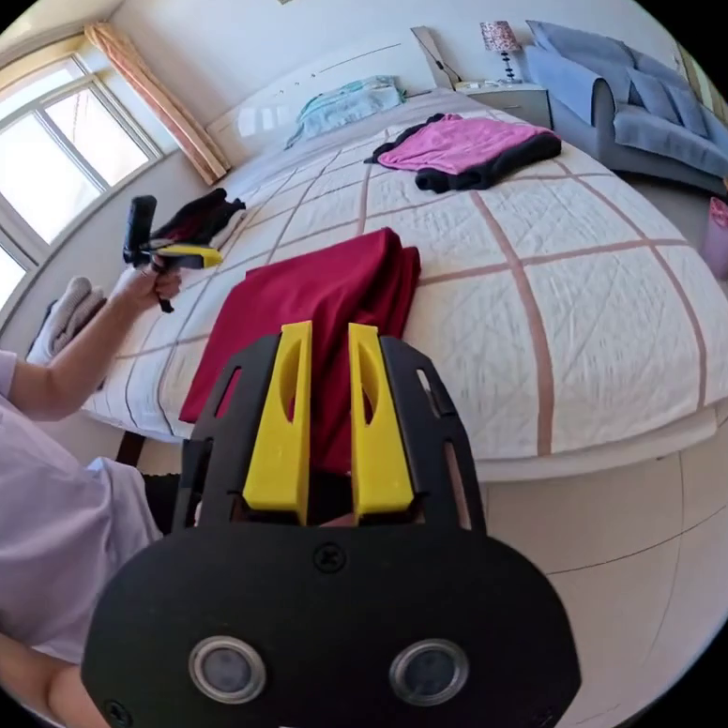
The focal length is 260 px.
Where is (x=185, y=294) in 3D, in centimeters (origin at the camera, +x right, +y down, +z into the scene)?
(-44.4, -17.6, 54.5)

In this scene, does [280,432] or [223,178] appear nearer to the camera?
[280,432]

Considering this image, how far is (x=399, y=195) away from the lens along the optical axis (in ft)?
1.34

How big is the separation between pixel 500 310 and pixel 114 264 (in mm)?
1871

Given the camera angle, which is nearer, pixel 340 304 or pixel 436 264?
pixel 340 304

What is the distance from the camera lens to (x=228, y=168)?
169.4 cm

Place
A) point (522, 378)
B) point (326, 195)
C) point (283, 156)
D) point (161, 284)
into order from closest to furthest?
point (522, 378), point (161, 284), point (326, 195), point (283, 156)

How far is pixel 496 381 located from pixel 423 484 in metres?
0.17

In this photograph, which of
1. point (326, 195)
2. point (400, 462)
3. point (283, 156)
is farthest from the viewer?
point (283, 156)

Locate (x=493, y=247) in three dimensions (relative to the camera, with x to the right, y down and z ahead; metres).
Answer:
(0.146, -0.127, 0.256)

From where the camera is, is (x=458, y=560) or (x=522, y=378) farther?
(x=522, y=378)

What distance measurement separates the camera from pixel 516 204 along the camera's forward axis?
28.2 cm

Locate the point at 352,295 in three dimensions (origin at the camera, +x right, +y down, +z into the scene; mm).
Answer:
(-10, -61, 229)

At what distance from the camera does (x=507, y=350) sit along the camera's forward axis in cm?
20.3

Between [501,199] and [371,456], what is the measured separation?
39.2cm

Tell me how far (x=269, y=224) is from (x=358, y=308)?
0.50 m

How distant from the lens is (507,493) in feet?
2.01

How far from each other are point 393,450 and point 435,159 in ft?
1.62

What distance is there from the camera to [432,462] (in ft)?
0.23

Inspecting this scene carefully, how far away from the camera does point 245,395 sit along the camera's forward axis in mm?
79

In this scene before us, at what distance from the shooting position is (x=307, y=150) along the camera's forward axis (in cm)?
102.8

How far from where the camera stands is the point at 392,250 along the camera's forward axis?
25.8 centimetres

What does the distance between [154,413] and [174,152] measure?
91.96 inches
